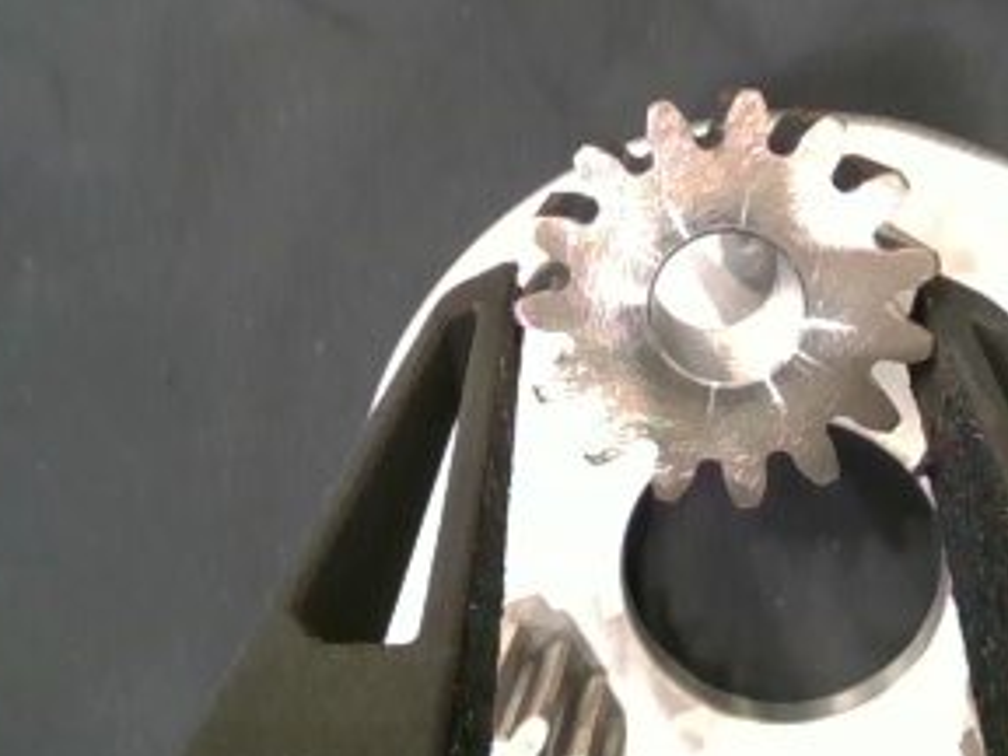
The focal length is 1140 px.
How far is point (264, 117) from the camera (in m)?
0.180
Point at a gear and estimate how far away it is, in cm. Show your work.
Pixel: (684, 306)
Endpoints: (535, 279), (905, 313)
Size in pixels = sqrt((905 - 535)**2 + (313 - 279)**2) = 372 px
Real size ~ 3.7 cm
Depth = focal length * real size / size in pixels = 1140 * 3.7 / 372 = 11.3 cm
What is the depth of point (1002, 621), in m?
0.093
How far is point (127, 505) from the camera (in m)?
0.191
